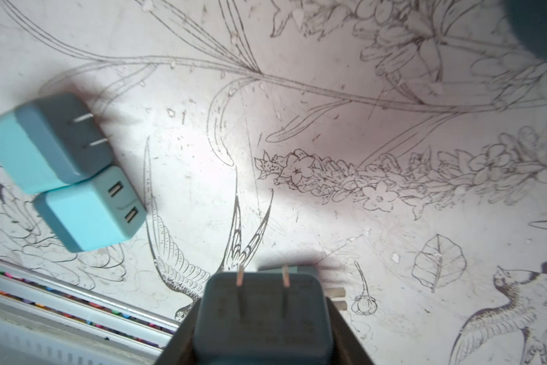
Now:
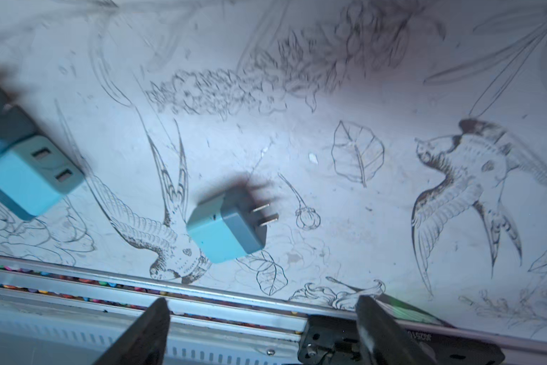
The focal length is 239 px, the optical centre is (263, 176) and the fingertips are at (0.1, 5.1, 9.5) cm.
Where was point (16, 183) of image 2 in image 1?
[80, 216]
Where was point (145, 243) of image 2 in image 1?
[183, 288]
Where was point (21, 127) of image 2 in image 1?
[102, 157]
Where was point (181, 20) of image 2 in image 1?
[323, 107]
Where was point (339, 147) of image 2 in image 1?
[425, 255]
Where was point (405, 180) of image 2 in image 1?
[473, 296]
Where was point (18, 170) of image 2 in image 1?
[88, 205]
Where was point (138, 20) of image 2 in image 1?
[278, 93]
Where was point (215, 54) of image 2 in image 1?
[344, 146]
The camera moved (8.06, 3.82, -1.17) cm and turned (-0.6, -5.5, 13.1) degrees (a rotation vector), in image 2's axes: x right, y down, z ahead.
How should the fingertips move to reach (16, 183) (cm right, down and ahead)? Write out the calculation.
Same point in image 1: (80, 216)
Lens distortion: small
With the camera's turn undone = (80, 216) rotated by (0.6, 5.5, -13.1) degrees = (127, 246)
Shift in x = 127 − 16 = 111 px
Pixels from centre = 127 − 263 = -136 px
Depth = (focal length × move right − pixels from centre × move ahead) / shift = (239 × 8.06 − (-136) × (-1.17)) / 111 = (1926.34 − 159.12) / 111 = 1767.22 / 111 = 15.9 cm
Right of the camera = (x − centre x) × depth / focal length = (16 − 263) × 15.9 / 239 = -16.4 cm
Down from the camera = (y − centre y) × depth / focal length = (183 − 176) × 15.9 / 239 = 0.5 cm
From the fingertips = (right, down, depth) − fingertips = (-16.4, 0.5, 15.9) − (0.1, 5.1, 9.5) = (-16.5, -4.6, 6.4) cm
Is that point where the fingertips would close? no
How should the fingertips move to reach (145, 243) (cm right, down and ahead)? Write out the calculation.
Same point in image 1: (183, 288)
Lens distortion: small
With the camera's turn undone = (183, 288) rotated by (0.6, 5.5, -13.1) degrees = (234, 295)
Shift in x = 234 − 145 = 89 px
Pixels from centre = 234 − 263 = -29 px
Depth = (focal length × move right − pixels from centre × move ahead) / shift = (239 × 8.06 − (-29) × (-1.17)) / 89 = (1926.34 − 33.93) / 89 = 1892.41 / 89 = 21.3 cm
Right of the camera ≈ -10.5 cm
Down from the camera ≈ 5.6 cm
From the fingertips = (right, down, depth) − fingertips = (-10.5, 5.6, 21.3) − (0.1, 5.1, 9.5) = (-10.6, 0.5, 11.8) cm
Is that point where the fingertips would close? no
